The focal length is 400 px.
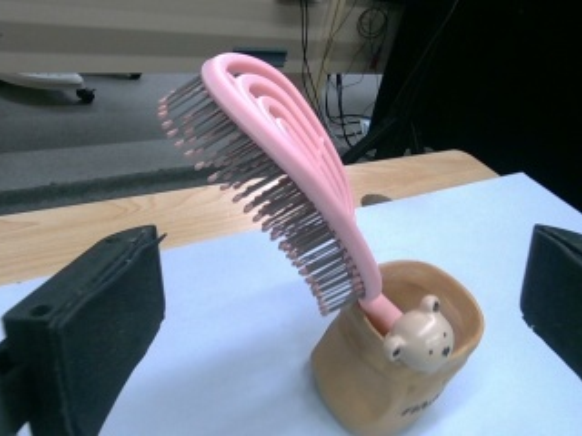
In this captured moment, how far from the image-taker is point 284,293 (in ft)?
0.992

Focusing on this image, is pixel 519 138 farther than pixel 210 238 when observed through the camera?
Yes

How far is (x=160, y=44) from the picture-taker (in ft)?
4.023

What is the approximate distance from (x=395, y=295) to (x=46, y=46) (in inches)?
48.45

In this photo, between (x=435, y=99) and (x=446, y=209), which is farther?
(x=435, y=99)

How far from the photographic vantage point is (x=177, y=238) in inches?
13.62

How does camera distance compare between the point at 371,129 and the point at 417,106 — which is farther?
the point at 371,129

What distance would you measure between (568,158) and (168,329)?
120.3 cm

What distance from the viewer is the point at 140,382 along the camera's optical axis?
0.753 ft

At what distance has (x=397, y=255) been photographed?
366 mm

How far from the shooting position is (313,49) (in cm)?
149.7

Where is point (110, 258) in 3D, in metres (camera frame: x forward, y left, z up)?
(0.075, 0.034, -0.008)

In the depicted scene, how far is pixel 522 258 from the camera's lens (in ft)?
1.313

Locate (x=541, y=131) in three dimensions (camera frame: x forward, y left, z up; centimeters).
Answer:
(113.4, -73.2, 25.3)

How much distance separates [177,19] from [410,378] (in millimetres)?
1283

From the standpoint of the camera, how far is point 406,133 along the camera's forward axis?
1498mm

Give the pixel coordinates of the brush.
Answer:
(277, 155)

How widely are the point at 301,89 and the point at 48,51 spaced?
2.870ft
